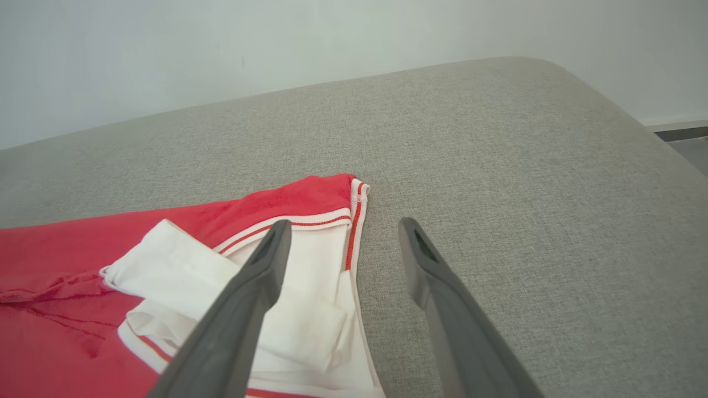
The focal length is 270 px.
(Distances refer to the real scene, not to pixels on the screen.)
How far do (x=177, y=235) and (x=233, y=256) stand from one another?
0.036 meters

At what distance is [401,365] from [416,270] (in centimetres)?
8.1

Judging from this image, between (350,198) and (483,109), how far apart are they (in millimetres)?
183

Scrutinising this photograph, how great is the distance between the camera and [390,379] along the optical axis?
0.464 feet

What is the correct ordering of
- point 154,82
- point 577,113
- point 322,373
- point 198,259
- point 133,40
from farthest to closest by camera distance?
point 154,82
point 133,40
point 577,113
point 198,259
point 322,373

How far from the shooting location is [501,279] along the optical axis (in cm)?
16.4

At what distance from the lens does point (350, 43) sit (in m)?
0.479

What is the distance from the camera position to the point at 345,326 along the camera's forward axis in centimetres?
14.8

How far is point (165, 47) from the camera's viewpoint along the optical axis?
1.539 ft

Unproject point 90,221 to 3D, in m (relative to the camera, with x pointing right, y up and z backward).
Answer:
(-0.226, -0.002, -0.223)

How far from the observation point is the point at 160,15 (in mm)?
435

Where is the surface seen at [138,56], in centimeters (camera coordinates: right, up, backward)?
(-39.7, 29.8, -47.7)

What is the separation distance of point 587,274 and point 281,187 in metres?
0.214

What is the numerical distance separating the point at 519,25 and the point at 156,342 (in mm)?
650

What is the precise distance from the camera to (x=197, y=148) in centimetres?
29.1

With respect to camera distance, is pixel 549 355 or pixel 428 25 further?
pixel 428 25

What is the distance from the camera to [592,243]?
171 mm

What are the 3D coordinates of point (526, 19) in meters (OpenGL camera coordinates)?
(0.296, 0.347, -0.454)

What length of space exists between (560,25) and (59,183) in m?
0.776

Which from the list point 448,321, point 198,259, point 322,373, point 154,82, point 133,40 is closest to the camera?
point 448,321

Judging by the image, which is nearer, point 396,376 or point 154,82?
point 396,376

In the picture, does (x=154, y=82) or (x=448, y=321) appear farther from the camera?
(x=154, y=82)

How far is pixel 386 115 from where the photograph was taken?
0.939ft
